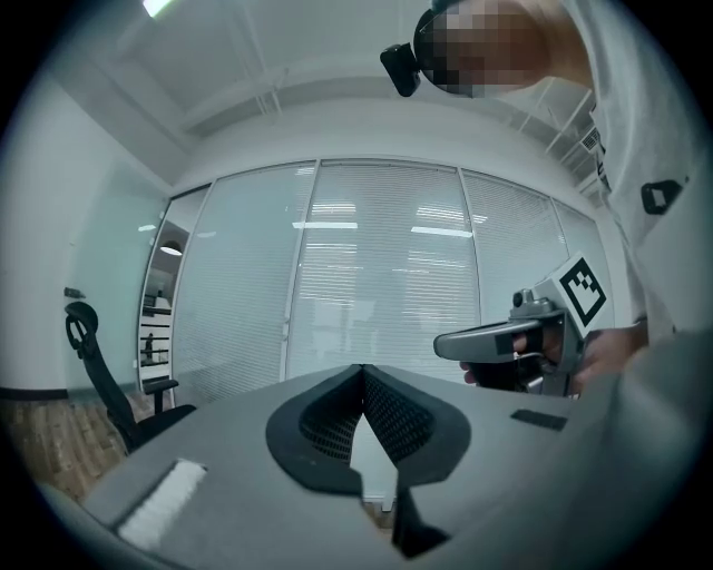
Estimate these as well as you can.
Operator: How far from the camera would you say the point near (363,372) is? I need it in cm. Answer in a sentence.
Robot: The point near (363,372) sits 10.1 cm from the camera.
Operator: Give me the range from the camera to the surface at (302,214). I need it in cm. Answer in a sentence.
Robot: Relative to the camera, the surface at (302,214) sits at a depth of 106.4 cm.
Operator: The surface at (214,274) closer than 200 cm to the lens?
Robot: Yes
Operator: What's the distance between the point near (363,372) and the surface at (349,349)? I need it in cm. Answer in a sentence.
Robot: A string stretched from the point near (363,372) to the surface at (349,349) would measure 82.2 cm.
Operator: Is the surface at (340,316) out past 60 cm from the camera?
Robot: Yes
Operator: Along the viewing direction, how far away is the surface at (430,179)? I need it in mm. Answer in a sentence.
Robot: In camera coordinates, the surface at (430,179) has a depth of 1080 mm.
